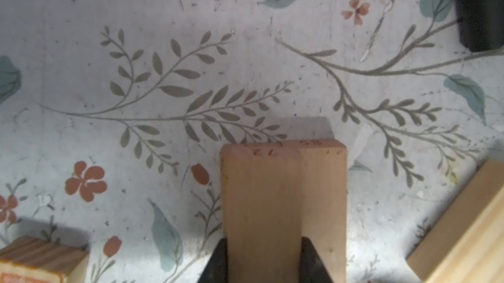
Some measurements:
How far are the tips of the gripper jaws from the held block at pixel 261,196 in cm? Roughly is fine. Spell it out.
Answer:
Three centimetres
Left of the end effector or right of it, where's the neighbour block at pixel 325,196?
Answer:
Right
Estimate the sideways and vertical offset of the labelled block at pixel 33,281 from the gripper's line of sight. Use cm. Roughly is fine. Spell it out.
Answer:
Nine centimetres to the left; one centimetre down
Say the depth of the labelled block at pixel 33,281. Use cm. Roughly is fine. Spell it out.
Answer:
Ten centimetres
Tell me how far into the scene the neighbour block at pixel 325,196 sits, measured from the camera. Use cm. Roughly is fine. Spell it out.
Answer:
Ten centimetres
